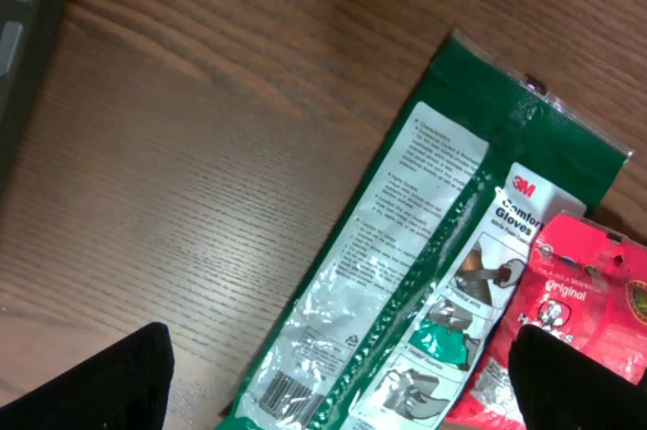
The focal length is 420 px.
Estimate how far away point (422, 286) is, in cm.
26.2
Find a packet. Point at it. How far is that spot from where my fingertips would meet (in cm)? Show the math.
Where the fingertips would meet: pixel (334, 347), depth: about 9.5 cm
Packet: pixel (491, 161), depth: about 25.1 cm
Forward = object depth - fingertip depth = 25.1 - 9.5 = 15.6 cm
Right of the fingertips: about 9.3 cm
Down from the fingertips: about -5.7 cm
Distance = sqrt(forward^2 + right^2 + down^2) = sqrt(15.6^2 + 9.3^2 + (-5.7)^2) = 19.0 cm
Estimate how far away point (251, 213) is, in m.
0.26
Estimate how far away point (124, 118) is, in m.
0.25
